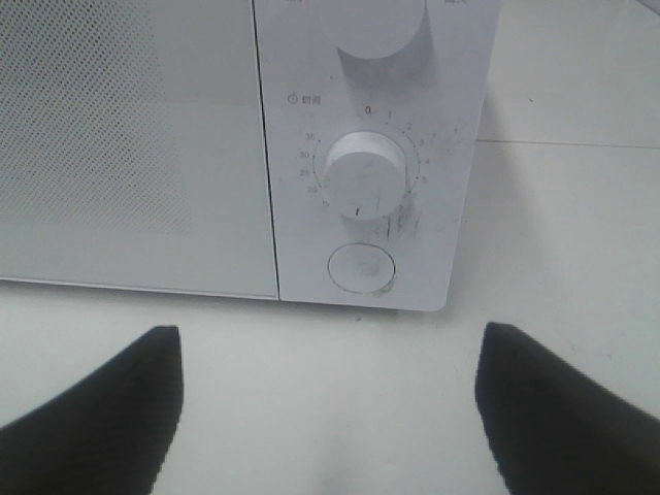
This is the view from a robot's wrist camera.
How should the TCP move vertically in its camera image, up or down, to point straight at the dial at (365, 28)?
Up
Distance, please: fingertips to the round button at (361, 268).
About 6.1 inches
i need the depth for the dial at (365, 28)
About 7.2 inches
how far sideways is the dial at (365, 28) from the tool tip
0.6 inches to the right
